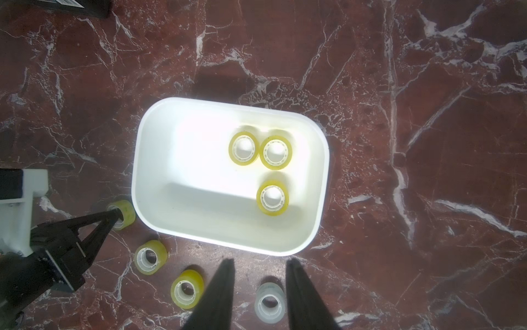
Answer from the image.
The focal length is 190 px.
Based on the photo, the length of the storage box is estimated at 0.25 m.
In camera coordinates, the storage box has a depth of 0.24 m.
